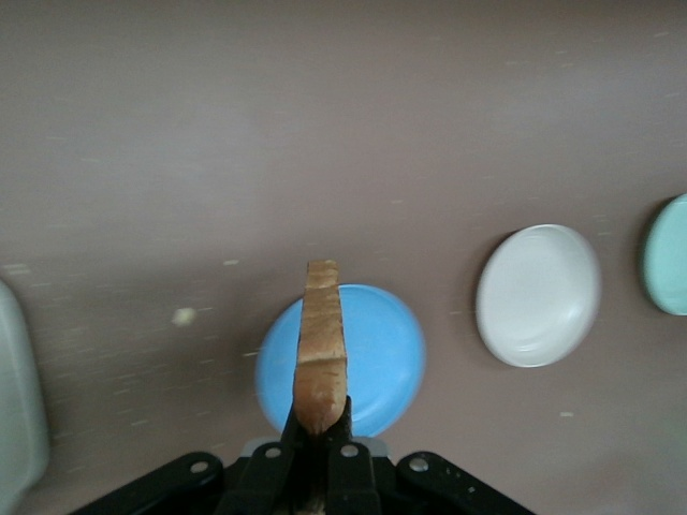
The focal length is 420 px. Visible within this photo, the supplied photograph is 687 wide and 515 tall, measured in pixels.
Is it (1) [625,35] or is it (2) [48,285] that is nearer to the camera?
(2) [48,285]

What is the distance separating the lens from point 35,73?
0.38m

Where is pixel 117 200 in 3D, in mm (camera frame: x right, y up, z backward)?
(-228, 62, -410)

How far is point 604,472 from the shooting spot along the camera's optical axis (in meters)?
0.68

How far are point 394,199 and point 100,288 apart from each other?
1.096ft

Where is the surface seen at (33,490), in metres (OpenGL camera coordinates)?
(-0.318, -0.233, -0.421)

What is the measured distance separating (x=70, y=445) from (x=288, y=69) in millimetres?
456

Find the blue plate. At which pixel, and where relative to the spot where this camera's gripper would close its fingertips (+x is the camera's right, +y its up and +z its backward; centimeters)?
(386, 359), offset (6.0, -6.0, -35.7)

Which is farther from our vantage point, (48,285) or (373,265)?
(373,265)

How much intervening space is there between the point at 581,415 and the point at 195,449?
0.57m

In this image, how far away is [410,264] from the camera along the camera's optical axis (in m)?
0.52

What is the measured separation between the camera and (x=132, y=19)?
1.293ft

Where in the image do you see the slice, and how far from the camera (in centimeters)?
[321, 354], 15.2 centimeters

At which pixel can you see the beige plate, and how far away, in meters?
(536,295), 0.580 meters

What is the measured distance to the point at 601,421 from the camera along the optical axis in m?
0.67

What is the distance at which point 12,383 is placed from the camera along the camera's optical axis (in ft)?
1.18

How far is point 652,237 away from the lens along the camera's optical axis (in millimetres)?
629

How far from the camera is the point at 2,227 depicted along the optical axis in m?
0.38

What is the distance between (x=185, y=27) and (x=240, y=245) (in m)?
0.22

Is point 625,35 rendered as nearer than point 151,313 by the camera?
No
